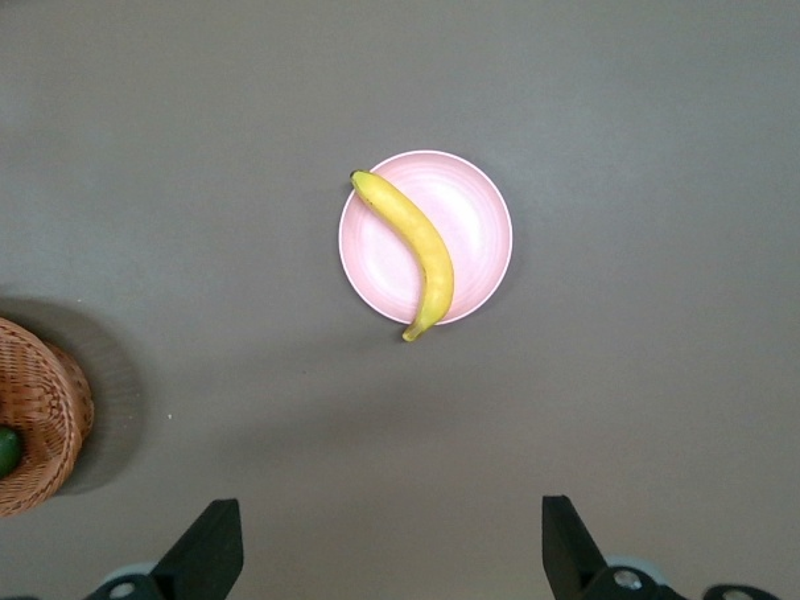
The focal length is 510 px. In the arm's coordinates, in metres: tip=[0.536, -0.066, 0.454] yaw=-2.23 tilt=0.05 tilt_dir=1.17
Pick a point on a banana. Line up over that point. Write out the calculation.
Banana: at (405, 218)
Going straight down, the gripper lands at: (429, 326)
Error right in the picture ~ -0.024 m
Error up in the picture ~ 0.116 m
Picture right, in the arm's axes = (cos(yaw), sin(yaw)) = (cos(-2.23), sin(-2.23)) = (-0.612, -0.790)
Picture up, in the arm's axes = (-sin(yaw), cos(yaw)) = (0.790, -0.612)
Move = error right * picture right + error up * picture up = -0.024 * (-0.612, -0.790) + 0.116 * (0.790, -0.612) = (0.106, -0.052) m
Goal = tip + move = (0.536, -0.066) + (0.106, -0.052) = (0.642, -0.118) m
Distance to move = sqrt(0.106**2 + (-0.052)**2) = 0.118 m
Lined up before the move (within 0.02 m)? 0.118 >= 0.02, so no
